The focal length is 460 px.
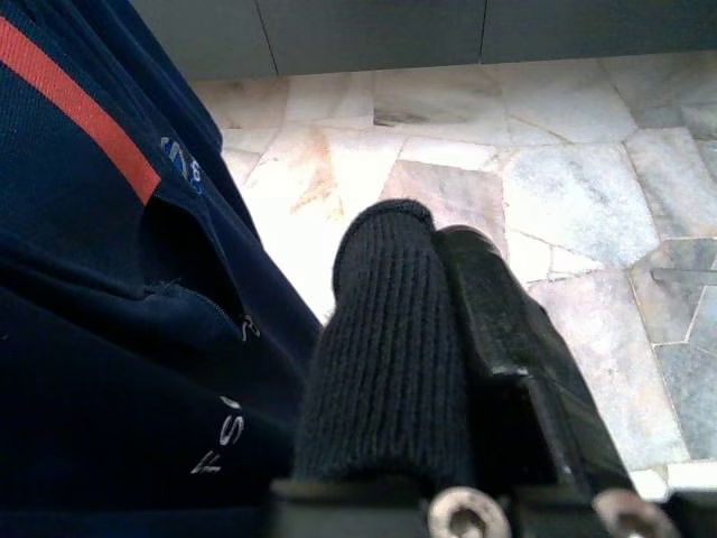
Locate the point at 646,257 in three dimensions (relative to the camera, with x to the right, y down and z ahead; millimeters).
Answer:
(545, -8, 855)

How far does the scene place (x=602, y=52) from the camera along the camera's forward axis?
851 mm

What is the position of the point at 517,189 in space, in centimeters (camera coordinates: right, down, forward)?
(34.1, -15.4, 97.8)

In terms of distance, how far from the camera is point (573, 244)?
0.891 m

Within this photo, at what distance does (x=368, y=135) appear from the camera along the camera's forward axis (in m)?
1.133

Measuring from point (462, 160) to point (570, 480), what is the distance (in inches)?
40.81

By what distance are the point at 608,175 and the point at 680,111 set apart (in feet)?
0.833

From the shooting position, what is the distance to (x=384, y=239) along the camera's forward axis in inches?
2.85

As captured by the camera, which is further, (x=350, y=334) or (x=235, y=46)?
(x=235, y=46)

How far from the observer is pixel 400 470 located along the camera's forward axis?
0.062 meters

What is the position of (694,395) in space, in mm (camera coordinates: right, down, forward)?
(528, 211, 711)

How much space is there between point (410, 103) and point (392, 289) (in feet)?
3.899

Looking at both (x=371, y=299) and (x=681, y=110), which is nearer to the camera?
(x=371, y=299)

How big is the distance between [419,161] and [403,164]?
0.037 metres

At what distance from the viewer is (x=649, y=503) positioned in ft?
0.199

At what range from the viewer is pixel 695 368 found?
0.733 metres

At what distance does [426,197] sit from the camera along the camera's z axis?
1.002 meters

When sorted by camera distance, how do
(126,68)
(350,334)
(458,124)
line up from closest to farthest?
(350,334), (126,68), (458,124)

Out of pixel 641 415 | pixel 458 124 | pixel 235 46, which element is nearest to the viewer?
pixel 641 415

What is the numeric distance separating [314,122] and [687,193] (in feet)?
2.812

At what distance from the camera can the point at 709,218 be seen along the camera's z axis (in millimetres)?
876

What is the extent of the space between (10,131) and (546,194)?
988mm

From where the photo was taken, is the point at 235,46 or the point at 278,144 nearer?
the point at 235,46
